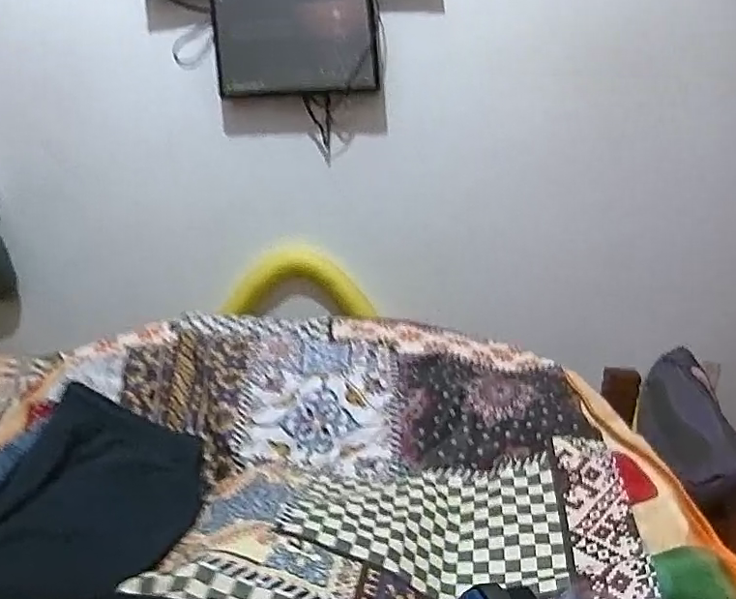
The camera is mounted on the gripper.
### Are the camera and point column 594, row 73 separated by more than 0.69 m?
yes

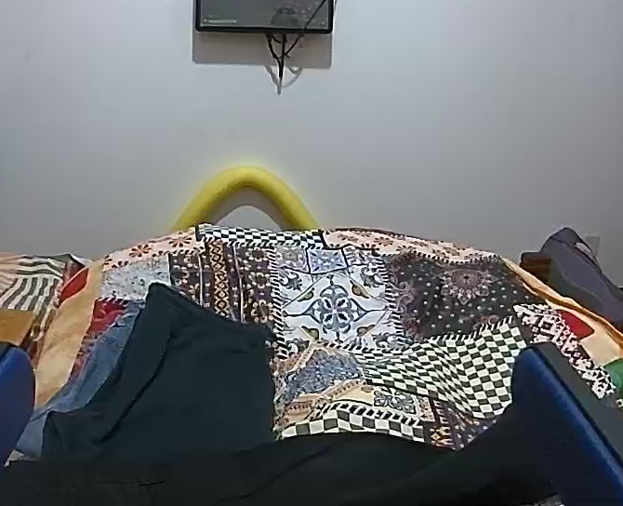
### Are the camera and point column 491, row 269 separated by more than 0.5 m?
yes

